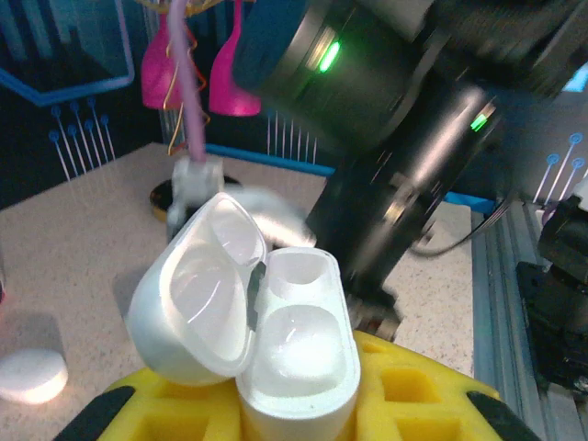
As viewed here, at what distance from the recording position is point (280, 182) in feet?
2.252

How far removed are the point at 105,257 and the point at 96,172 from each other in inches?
11.78

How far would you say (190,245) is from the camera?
6.6cm

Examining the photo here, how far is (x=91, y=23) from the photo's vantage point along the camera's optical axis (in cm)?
63.7

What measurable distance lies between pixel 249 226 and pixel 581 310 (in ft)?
1.340

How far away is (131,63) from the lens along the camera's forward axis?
29.08 inches

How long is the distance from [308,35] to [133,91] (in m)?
0.763

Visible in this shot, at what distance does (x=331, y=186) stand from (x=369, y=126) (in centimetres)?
5.2

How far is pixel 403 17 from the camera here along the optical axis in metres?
0.132

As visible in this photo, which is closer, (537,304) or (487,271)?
(537,304)

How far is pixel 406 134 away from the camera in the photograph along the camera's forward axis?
6.37 inches

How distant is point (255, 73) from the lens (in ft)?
0.434

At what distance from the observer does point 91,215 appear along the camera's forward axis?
56.6 cm

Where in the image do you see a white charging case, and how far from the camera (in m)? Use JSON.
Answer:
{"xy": [296, 354], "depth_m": 0.062}

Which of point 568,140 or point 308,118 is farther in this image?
point 568,140

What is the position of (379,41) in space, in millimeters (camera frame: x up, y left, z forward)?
(65, -31, 129)

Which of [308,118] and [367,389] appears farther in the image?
[308,118]

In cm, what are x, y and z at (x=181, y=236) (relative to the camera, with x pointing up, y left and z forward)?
(-0.3, 2.1, 6.6)
